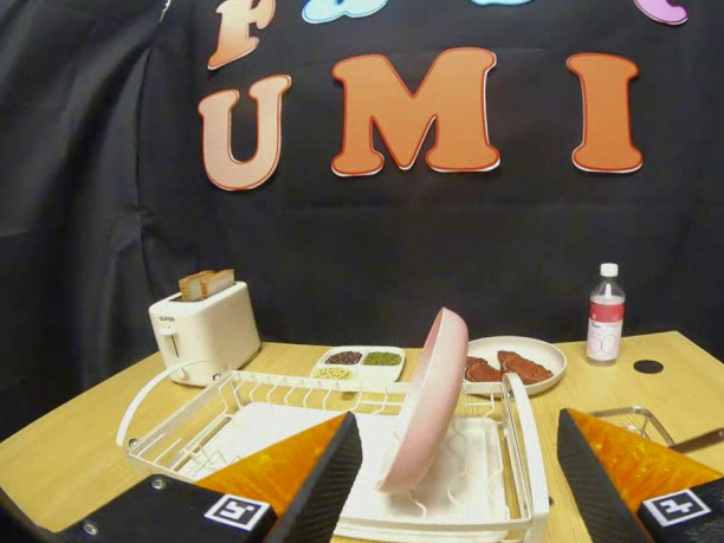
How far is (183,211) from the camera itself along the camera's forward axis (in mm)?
929

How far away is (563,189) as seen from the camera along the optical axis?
661 mm

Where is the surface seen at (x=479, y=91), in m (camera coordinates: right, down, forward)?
(0.214, -0.409, 0.662)

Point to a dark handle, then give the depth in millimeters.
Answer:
(703, 439), 264 millimeters

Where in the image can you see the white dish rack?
(523,463)

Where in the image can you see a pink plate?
[430, 405]

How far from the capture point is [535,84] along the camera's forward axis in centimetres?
62.6

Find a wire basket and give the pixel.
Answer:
(635,421)

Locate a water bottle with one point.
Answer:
(606, 314)

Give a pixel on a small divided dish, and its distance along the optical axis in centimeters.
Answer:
(359, 363), 65.1 centimeters

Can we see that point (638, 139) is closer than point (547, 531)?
No

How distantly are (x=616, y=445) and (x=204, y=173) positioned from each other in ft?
3.241

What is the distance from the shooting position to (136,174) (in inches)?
36.59

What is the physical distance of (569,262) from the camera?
68.8 centimetres

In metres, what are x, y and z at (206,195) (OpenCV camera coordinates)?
(-0.397, -0.206, 0.899)

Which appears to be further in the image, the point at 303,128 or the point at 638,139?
the point at 303,128

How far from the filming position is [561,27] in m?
0.573

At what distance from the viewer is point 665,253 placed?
0.619 m

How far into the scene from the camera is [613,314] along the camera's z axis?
50.9 centimetres

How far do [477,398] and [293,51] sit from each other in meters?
0.883

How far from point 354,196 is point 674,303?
74.7 cm

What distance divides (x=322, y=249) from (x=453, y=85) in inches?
18.73

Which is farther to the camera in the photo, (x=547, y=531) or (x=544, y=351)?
(x=544, y=351)
